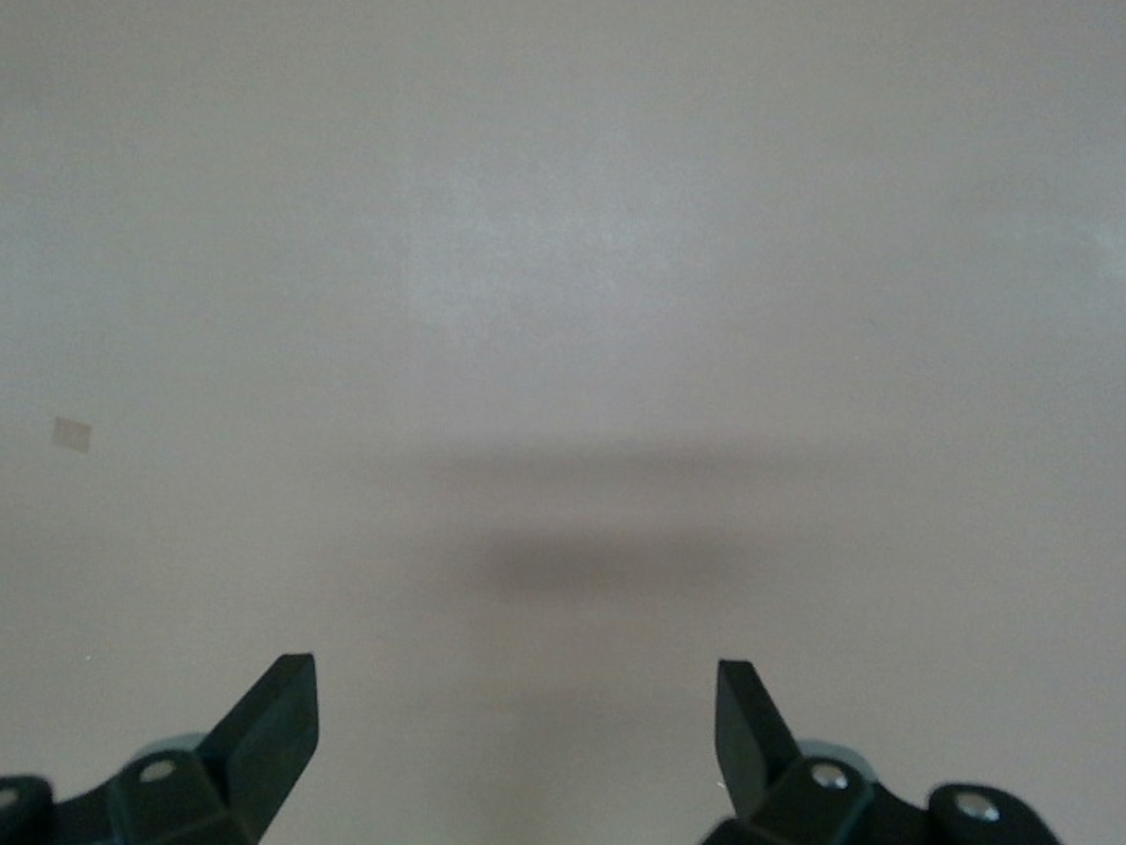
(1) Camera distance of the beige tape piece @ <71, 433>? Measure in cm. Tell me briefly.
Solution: Maybe 55.7 cm.
